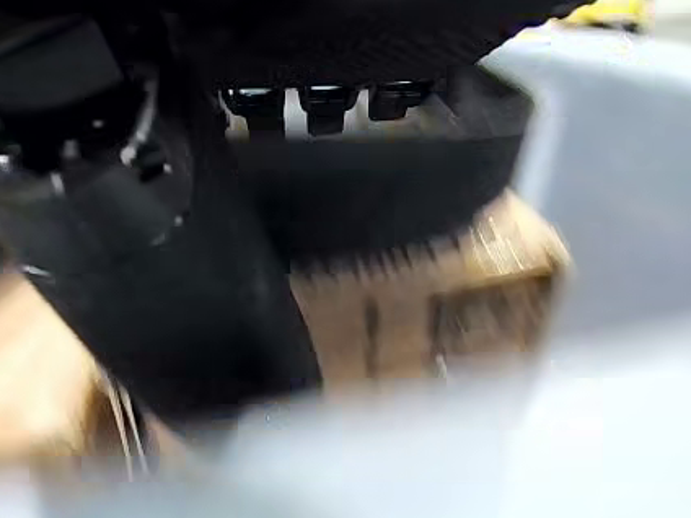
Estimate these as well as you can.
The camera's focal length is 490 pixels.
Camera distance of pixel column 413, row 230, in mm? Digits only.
117
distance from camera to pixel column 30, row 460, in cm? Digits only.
14.0
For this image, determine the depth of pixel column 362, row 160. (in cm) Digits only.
10.5
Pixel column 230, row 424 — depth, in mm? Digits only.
76
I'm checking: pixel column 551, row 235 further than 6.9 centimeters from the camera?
yep
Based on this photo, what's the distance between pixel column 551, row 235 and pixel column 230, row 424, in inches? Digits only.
4.2
